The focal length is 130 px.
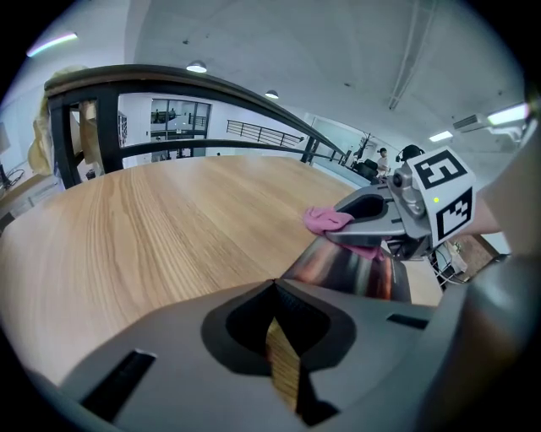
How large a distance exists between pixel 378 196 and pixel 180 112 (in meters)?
6.722

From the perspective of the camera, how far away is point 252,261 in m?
0.127

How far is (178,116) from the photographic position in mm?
3733

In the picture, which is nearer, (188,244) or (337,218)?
(188,244)

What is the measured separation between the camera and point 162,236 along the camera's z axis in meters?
0.114

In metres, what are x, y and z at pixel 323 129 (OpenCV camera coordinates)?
(2.138, -3.496, 4.320)

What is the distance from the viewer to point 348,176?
1121mm

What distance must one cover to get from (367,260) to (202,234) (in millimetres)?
240

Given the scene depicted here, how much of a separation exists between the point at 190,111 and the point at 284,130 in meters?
4.181

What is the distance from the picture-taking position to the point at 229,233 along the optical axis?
5.82 inches

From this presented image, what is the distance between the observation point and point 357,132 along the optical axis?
11.713ft

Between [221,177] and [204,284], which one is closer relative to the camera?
[204,284]

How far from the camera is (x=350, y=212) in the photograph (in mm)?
177

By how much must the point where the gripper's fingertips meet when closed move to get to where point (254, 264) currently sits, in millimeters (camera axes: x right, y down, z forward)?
(-24, -3, 15)

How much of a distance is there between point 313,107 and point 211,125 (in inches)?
173.34

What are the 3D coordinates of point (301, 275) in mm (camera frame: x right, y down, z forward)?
(34, 64, 127)

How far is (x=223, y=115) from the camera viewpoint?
4.777 meters

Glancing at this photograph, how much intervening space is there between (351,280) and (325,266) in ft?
0.127

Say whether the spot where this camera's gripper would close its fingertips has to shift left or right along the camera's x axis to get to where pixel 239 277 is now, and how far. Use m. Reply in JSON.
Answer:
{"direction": "left", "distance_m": 0.036}

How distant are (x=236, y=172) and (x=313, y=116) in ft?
19.142

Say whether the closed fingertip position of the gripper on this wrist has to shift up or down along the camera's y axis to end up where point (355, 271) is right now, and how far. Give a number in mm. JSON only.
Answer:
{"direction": "down", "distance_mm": 23}

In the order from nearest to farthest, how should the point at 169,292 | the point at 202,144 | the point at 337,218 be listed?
the point at 169,292, the point at 337,218, the point at 202,144

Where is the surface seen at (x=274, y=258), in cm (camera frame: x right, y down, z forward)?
(0.5, 4.8, 13.8)

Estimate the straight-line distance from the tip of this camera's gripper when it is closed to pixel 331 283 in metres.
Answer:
0.071

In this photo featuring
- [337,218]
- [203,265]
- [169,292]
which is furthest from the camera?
[337,218]

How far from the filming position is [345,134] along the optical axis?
3886 millimetres

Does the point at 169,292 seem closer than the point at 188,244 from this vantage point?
Yes
